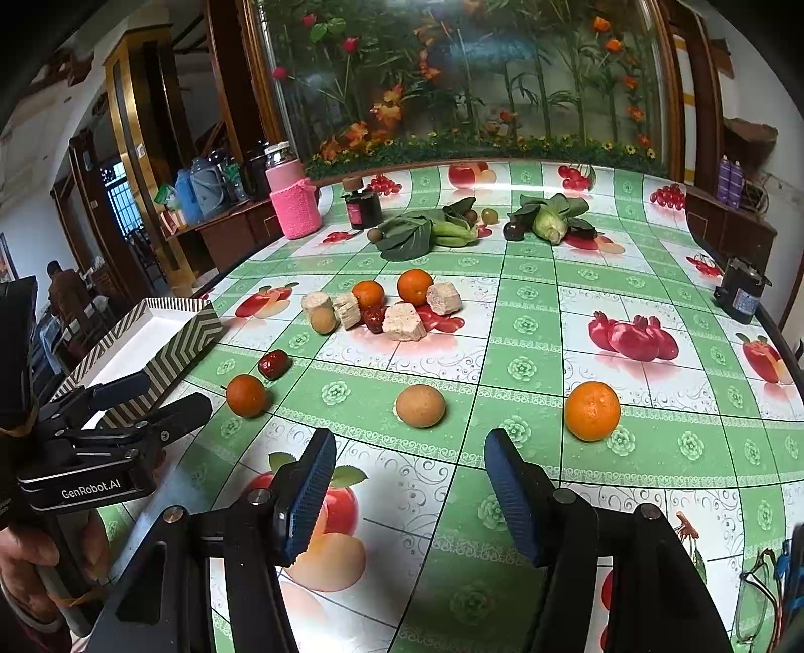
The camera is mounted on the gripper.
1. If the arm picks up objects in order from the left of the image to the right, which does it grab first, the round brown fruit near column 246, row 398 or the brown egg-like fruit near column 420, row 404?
The round brown fruit.
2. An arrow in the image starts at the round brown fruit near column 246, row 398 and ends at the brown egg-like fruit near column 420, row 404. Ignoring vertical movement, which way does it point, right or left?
Right.
